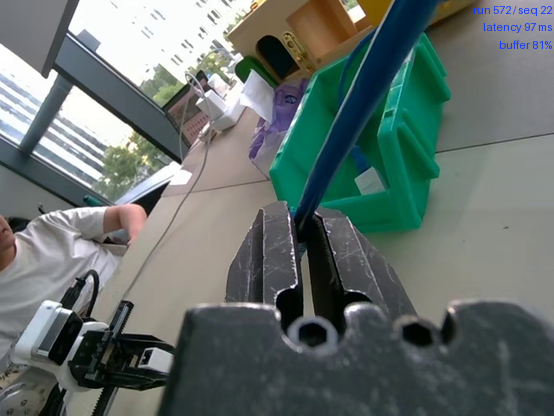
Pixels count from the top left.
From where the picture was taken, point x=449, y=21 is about 38.3 cm away.
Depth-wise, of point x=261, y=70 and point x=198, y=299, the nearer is point x=198, y=299.
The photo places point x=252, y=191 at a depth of 48.7 cm.
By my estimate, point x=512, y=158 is 23.0 cm from the camera.
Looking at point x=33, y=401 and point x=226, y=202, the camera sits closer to point x=33, y=401.
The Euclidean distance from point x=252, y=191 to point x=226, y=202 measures 6.4 cm.
